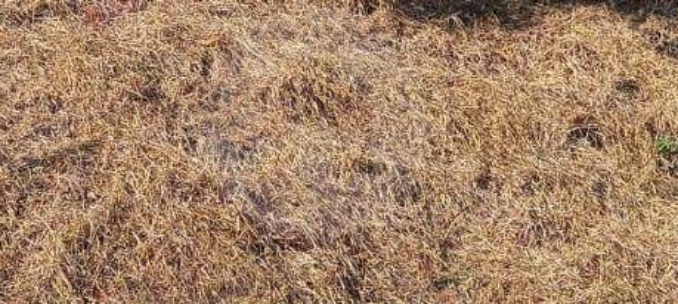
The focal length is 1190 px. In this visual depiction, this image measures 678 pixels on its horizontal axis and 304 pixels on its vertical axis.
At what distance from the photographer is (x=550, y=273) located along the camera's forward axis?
360 inches

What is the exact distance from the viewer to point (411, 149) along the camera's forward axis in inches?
400

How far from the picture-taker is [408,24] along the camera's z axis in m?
12.3

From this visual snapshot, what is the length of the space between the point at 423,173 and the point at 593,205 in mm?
1472

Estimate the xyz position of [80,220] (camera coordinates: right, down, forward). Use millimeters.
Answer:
(-1799, 479, 8247)

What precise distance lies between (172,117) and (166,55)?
3.18ft

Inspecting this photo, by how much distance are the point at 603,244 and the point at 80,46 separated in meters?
4.74

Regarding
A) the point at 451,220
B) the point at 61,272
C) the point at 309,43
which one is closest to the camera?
the point at 61,272

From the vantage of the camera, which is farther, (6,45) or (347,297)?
(6,45)

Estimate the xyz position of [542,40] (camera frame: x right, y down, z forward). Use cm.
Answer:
(211, -116, 1243)

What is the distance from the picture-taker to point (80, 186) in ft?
28.3

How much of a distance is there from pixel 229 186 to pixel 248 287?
1.07m

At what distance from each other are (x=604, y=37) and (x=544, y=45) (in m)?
0.65

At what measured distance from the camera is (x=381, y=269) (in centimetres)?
878

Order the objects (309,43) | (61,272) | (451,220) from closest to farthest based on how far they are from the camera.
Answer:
(61,272), (451,220), (309,43)

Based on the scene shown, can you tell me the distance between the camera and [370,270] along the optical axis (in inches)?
344

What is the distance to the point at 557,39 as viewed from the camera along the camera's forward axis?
40.8ft

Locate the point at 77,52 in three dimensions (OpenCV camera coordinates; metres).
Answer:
(-2.28, -0.87, 10.28)

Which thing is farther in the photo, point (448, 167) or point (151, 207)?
point (448, 167)

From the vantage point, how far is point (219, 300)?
26.2 feet

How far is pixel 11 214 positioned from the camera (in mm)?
8248

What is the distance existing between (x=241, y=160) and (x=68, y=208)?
1572 mm

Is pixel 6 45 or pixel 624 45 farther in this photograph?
pixel 624 45
